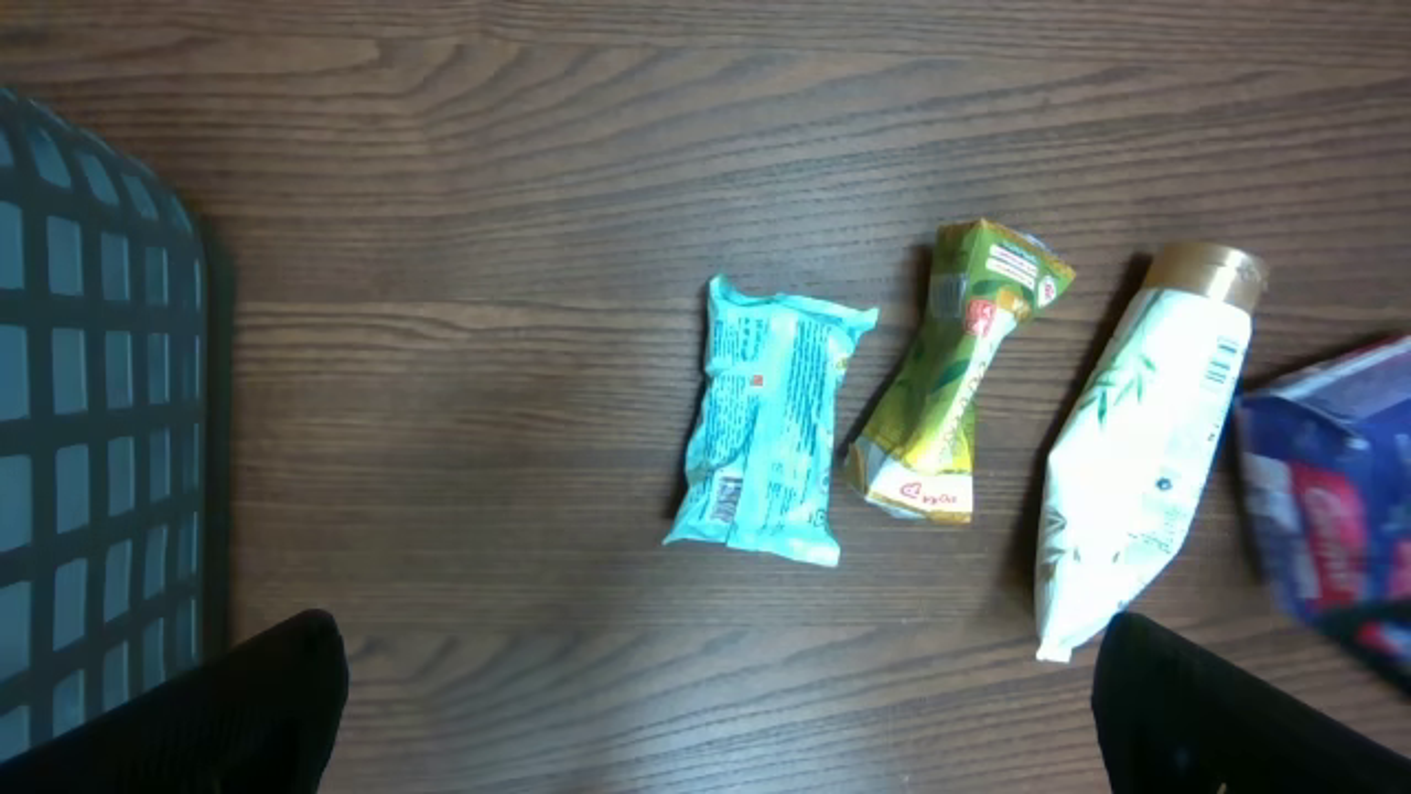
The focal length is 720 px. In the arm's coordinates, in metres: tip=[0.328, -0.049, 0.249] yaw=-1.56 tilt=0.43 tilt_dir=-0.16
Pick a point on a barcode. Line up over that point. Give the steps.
Barcode: at (728, 492)
Going straight down, the gripper lands at: (662, 450)
Offset right in the picture ≈ 0.030 m
Offset up in the picture ≈ -0.016 m
Picture right, in the arm's axes = (cos(yaw), sin(yaw)) = (cos(-1.56), sin(-1.56)) = (0.011, -1.000)
Picture up, in the arm's axes = (-sin(yaw), cos(yaw)) = (1.000, 0.011)
Move = offset right × picture right + offset up × picture up = 0.030 × (0.011, -1.000) + (-0.016) × (1.000, 0.011) = (-0.016, -0.030) m
Goal = tip + move = (0.328, -0.049) + (-0.016, -0.030) = (0.312, -0.079) m
Length of the move = √((-0.016)² + (-0.030)²) = 0.034 m
Already lined up (within 0.02 m)? 0.034 ≥ 0.02, so no
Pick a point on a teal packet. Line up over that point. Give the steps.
Teal packet: at (781, 340)
Going straight down, the gripper lands at: (662, 450)
Offset right in the picture ≈ 0.053 m
Offset up in the picture ≈ 0.054 m
Picture right, in the arm's axes = (cos(yaw), sin(yaw)) = (cos(-1.56), sin(-1.56)) = (0.011, -1.000)
Picture up, in the arm's axes = (-sin(yaw), cos(yaw)) = (1.000, 0.011)
Move = offset right × picture right + offset up × picture up = 0.053 × (0.011, -1.000) + 0.054 × (1.000, 0.011) = (0.055, -0.052) m
Goal = tip + move = (0.328, -0.049) + (0.055, -0.052) = (0.383, -0.101) m
Length of the move = √(0.055² + (-0.052)²) = 0.076 m
Already lined up (within 0.02 m)? 0.076 ≥ 0.02, so no
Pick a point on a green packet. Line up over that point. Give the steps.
Green packet: at (997, 272)
Going straight down, the gripper lands at: (662, 450)
Offset right in the picture ≈ 0.136 m
Offset up in the picture ≈ 0.082 m
Picture right, in the arm's axes = (cos(yaw), sin(yaw)) = (cos(-1.56), sin(-1.56)) = (0.011, -1.000)
Picture up, in the arm's axes = (-sin(yaw), cos(yaw)) = (1.000, 0.011)
Move = offset right × picture right + offset up × picture up = 0.136 × (0.011, -1.000) + 0.082 × (1.000, 0.011) = (0.083, -0.135) m
Goal = tip + move = (0.328, -0.049) + (0.083, -0.135) = (0.411, -0.184) m
Length of the move = √(0.083² + (-0.135)²) = 0.158 m
Already lined up (within 0.02 m)? 0.158 ≥ 0.02, so no
